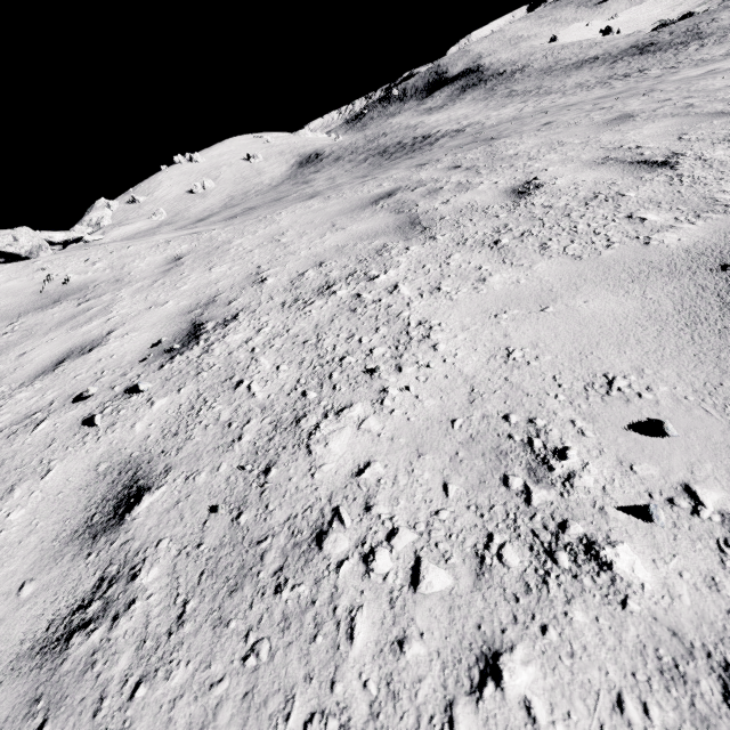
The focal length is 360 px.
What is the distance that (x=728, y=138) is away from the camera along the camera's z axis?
337 cm

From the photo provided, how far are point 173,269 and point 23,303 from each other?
166 centimetres

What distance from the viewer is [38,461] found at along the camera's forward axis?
1726 millimetres

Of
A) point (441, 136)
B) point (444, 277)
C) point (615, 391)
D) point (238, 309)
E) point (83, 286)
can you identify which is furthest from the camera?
point (441, 136)

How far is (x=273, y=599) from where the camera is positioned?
936mm

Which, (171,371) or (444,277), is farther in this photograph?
(444,277)

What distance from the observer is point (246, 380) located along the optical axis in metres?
1.84

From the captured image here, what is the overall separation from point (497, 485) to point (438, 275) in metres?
1.60

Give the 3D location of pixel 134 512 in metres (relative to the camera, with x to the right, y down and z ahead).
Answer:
(-0.82, 0.53, 1.30)

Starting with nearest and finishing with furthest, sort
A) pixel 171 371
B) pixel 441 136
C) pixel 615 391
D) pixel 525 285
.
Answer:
pixel 615 391
pixel 525 285
pixel 171 371
pixel 441 136

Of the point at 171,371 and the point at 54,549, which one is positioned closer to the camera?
the point at 54,549

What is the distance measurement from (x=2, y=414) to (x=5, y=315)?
2.47m

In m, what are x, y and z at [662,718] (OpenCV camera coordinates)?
(0.51, 0.60, 0.62)

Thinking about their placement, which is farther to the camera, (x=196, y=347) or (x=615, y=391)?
(x=196, y=347)

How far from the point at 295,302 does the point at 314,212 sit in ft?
10.1

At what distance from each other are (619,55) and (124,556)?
89969mm

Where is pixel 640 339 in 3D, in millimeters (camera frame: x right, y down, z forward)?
(1063, -99, 1408)

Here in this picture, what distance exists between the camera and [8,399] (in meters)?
2.41

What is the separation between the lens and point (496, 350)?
156 cm

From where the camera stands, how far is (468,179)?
14.9 ft

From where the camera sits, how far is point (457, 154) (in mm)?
6508

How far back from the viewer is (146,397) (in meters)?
1.96

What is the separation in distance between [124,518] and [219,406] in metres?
0.57
